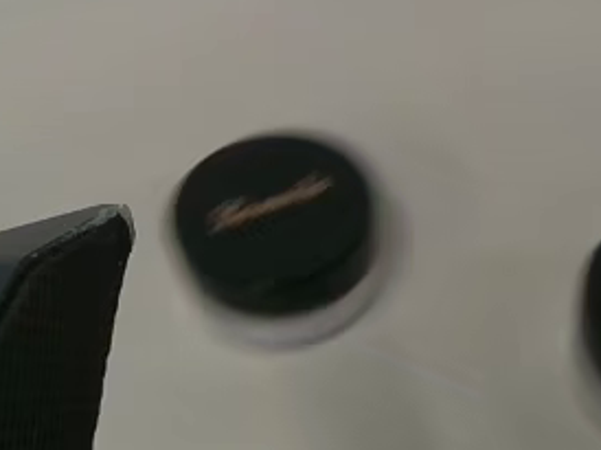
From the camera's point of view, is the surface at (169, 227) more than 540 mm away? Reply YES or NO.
NO.

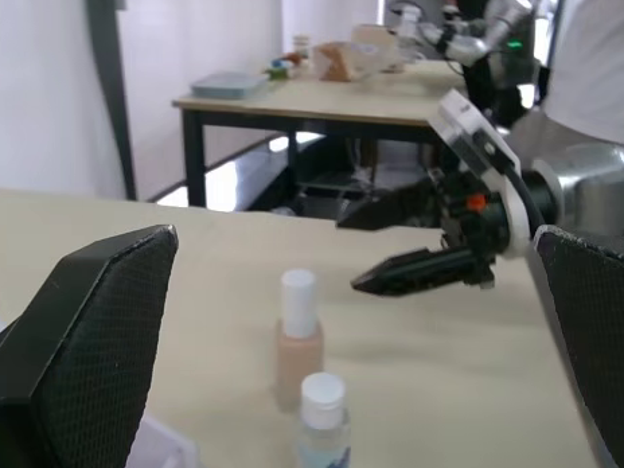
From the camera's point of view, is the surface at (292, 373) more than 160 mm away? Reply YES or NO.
YES.

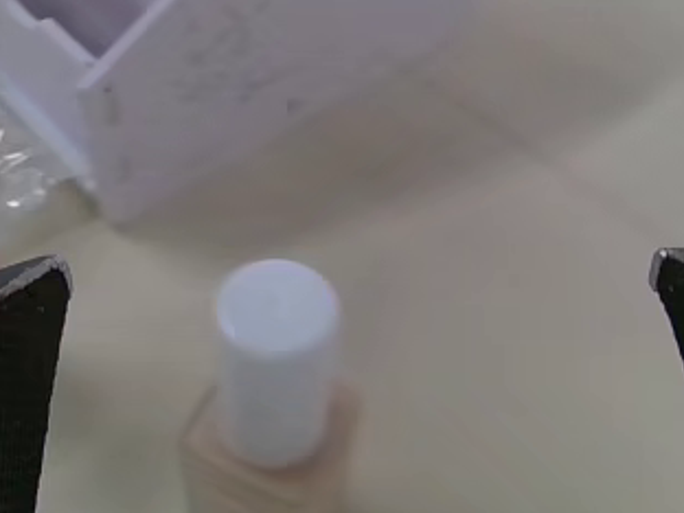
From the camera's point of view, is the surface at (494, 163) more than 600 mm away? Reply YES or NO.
NO.

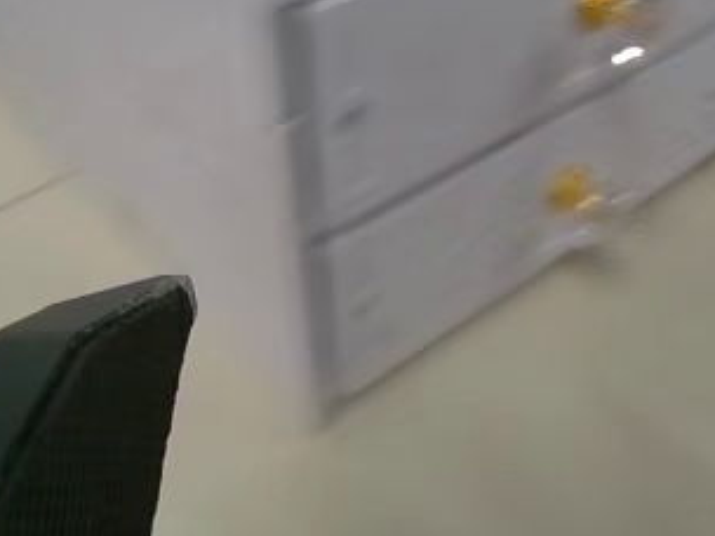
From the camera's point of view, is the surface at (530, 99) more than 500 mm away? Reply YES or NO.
NO.

